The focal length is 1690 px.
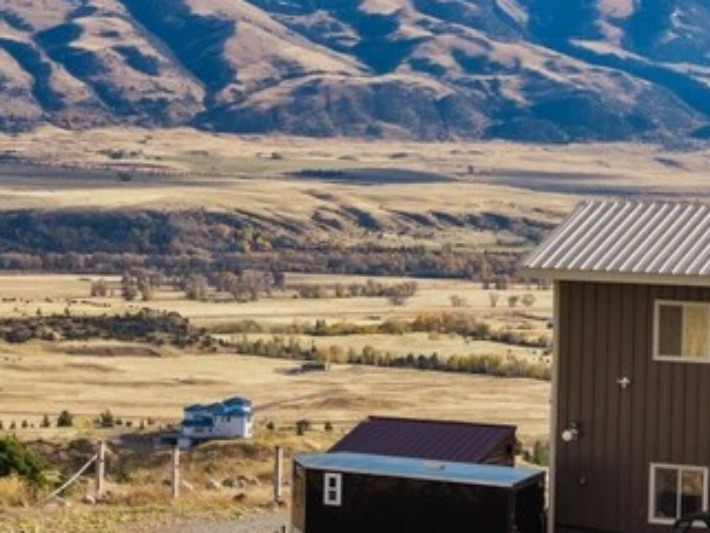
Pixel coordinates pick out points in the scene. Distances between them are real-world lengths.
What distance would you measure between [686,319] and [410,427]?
711 cm

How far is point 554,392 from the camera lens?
107ft

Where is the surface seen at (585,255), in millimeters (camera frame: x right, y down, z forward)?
(4371, -210, 32116)

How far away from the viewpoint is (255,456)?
49246 mm

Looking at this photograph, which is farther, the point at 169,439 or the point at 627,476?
the point at 169,439

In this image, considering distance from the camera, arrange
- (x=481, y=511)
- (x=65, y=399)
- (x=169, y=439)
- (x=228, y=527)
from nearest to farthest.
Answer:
(x=481, y=511), (x=228, y=527), (x=169, y=439), (x=65, y=399)

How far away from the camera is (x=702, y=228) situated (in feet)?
110

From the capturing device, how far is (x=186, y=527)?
36874 mm

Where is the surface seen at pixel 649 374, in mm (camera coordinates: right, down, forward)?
(5490, 2020, 31625)

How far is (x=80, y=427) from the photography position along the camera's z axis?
62.4 m

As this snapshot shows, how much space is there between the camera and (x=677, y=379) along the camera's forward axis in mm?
31417

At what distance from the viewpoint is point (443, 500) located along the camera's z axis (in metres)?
31.2

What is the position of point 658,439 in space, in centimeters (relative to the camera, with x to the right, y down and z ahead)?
(563, 320, 3155)

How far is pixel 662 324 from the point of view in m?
31.6

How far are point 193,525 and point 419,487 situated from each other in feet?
25.0

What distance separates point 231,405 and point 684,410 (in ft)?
88.0

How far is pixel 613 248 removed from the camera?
3238cm

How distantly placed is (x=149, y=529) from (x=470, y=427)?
23.7 ft

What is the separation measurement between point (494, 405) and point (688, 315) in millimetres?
42124

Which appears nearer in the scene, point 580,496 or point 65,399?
point 580,496

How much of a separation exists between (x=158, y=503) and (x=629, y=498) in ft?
41.9

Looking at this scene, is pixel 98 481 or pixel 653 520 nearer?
pixel 653 520

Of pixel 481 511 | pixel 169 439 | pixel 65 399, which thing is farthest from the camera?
pixel 65 399
